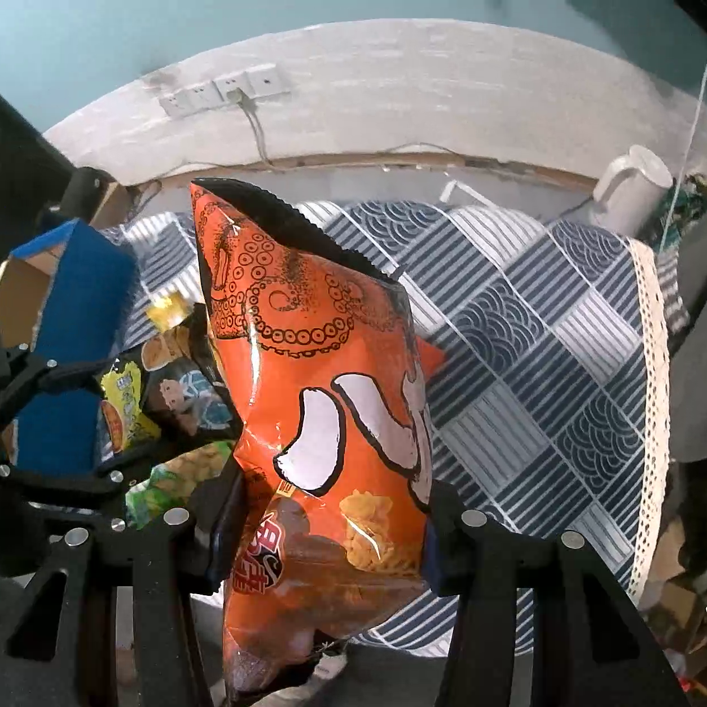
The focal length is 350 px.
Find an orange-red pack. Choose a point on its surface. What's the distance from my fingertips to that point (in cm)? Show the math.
Where the fingertips would meet: pixel (328, 461), depth ≈ 12.9 cm
Orange-red pack: pixel (312, 334), depth ≈ 8.2 cm
Ahead = object depth - fingertip depth = 8.2 - 12.9 = -4.7 cm
Right of the fingertips ≈ -0.4 cm
Down from the fingertips ≈ -4.4 cm
Total distance = sqrt(ahead^2 + right^2 + down^2) = sqrt((-4.7)^2 + (-0.4)^2 + (-4.4)^2) = 6.5 cm
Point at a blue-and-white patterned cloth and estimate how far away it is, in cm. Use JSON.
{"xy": [538, 393], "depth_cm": 26.7}
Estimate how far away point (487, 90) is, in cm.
50.1
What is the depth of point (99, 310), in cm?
34.8
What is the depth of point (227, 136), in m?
0.768
